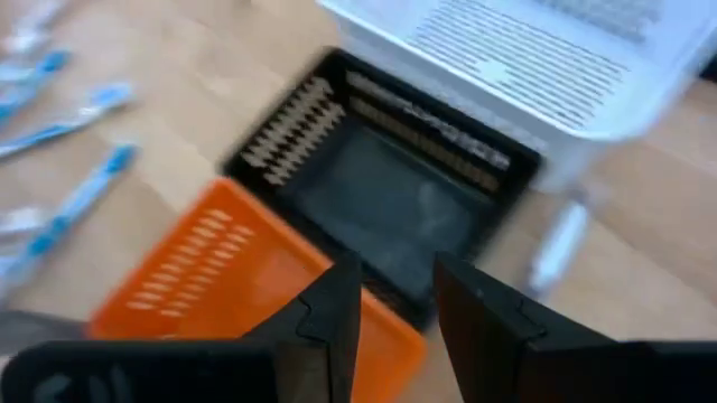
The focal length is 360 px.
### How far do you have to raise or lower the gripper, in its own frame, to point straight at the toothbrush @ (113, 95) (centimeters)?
The TCP, moving up or down in the gripper's own frame to center on the toothbrush @ (113, 95), needs to go 3.2 centimeters up.

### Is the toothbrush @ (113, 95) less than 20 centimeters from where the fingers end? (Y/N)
N.

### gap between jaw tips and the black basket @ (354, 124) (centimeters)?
Around 17.9 centimeters, I'd say.

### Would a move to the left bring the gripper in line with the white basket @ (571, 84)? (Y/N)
N.

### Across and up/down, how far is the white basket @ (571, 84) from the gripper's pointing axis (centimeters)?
It's 13.5 centimeters to the right and 4.5 centimeters up.

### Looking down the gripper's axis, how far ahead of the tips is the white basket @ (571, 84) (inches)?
Estimated 6.4 inches.

